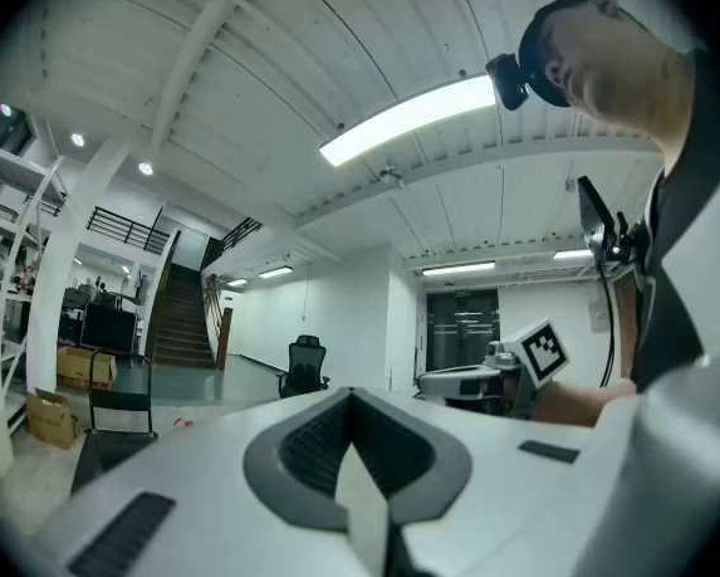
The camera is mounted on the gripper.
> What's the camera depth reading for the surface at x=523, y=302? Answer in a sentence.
The surface at x=523, y=302 appears at a camera distance of 3.88 metres.
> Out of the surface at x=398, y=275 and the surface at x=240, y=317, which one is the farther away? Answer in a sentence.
Of the surface at x=398, y=275 and the surface at x=240, y=317, the more distant from the viewpoint is the surface at x=240, y=317.
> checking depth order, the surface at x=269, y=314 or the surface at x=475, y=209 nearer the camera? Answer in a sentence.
Comparing the surface at x=269, y=314 with the surface at x=475, y=209, the nearer to the camera is the surface at x=475, y=209.
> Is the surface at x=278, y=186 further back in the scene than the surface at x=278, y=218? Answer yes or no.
No
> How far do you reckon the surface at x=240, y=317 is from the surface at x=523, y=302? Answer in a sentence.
Measured point to point, the surface at x=240, y=317 and the surface at x=523, y=302 are 7.98 metres apart.
